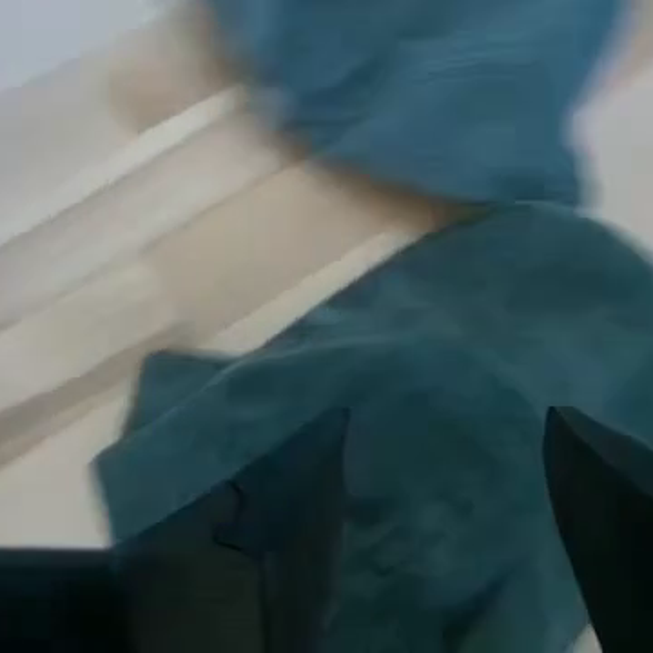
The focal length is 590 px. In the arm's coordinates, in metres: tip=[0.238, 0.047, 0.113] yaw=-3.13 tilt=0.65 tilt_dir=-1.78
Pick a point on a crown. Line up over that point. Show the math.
Crown: at (479, 363)
Spot straight below the gripper: (367, 462)
Gap right in the image ≈ 0.037 m
Gap up in the image ≈ 0.033 m
Image right, in the arm's axes = (cos(yaw), sin(yaw)) = (cos(-3.13), sin(-3.13)) = (-1.000, -0.012)
Image up, in the arm's axes = (-sin(yaw), cos(yaw)) = (0.012, -1.000)
Move = gap right × image right + gap up × image up = 0.037 × (-1.000, -0.012) + 0.033 × (0.012, -1.000) = (-0.037, -0.033) m
Target = tip + move = (0.238, 0.047) + (-0.037, -0.033) = (0.201, 0.014) m
Length of the move = √((-0.037)² + (-0.033)²) = 0.050 m
Lined up before the move (within 0.02 m)? 0.050 ≥ 0.02, so no
